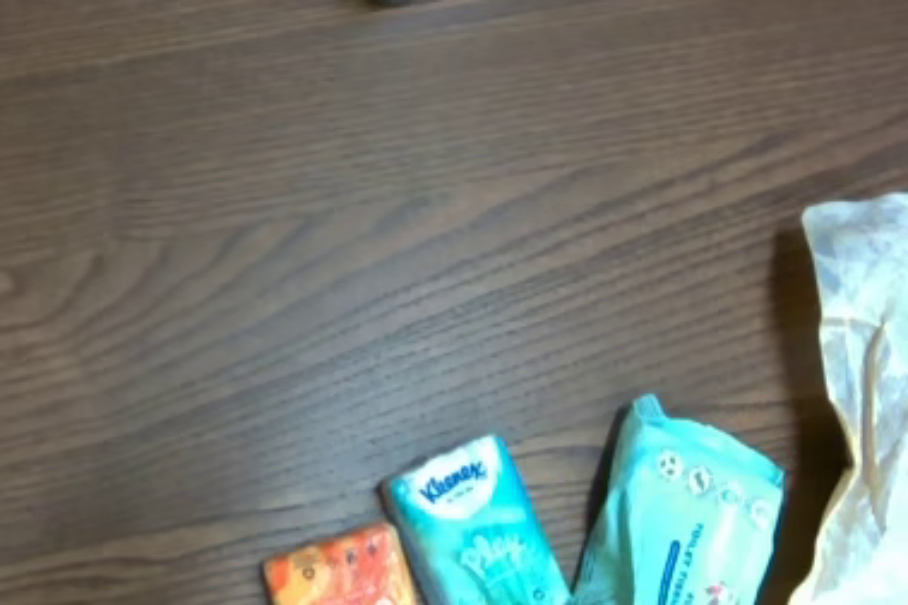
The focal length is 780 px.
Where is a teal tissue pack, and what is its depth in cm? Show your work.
Position in the image: (460, 502)
Endpoints: (416, 568), (535, 518)
Size in pixels = sqrt((535 - 416)^2 + (568 - 518)^2) = 129 px
True size: about 5.0 cm
Depth = focal length * true size / size in pixels = 780 * 5.0 / 129 = 30.2 cm
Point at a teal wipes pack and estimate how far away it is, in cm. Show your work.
Position in the image: (683, 536)
Endpoints: (586, 543), (752, 601)
Size in pixels = sqrt((752 - 586)^2 + (601 - 543)^2) = 176 px
True size: about 7.0 cm
Depth = focal length * true size / size in pixels = 780 * 7.0 / 176 = 31.0 cm
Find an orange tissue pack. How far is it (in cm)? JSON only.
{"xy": [342, 586], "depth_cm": 29.3}
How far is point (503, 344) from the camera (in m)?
0.346
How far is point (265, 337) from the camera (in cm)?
33.7
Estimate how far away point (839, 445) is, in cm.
35.3
